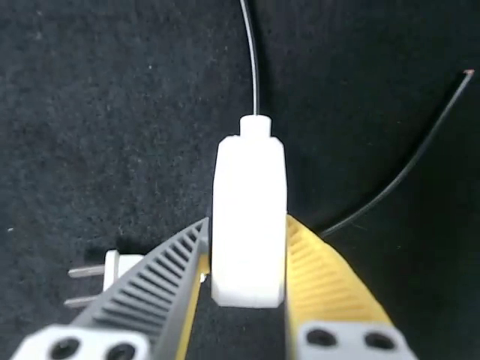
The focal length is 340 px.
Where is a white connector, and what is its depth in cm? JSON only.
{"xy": [247, 188], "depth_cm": 10.4}
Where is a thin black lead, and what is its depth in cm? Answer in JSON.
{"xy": [254, 61], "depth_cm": 11.9}
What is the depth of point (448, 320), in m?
0.161
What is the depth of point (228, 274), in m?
0.103
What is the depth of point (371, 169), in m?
0.136
